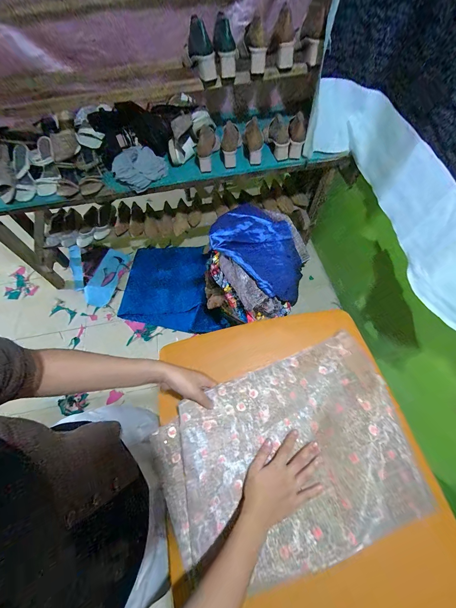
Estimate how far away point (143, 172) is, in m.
0.902
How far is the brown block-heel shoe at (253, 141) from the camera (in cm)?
94.5
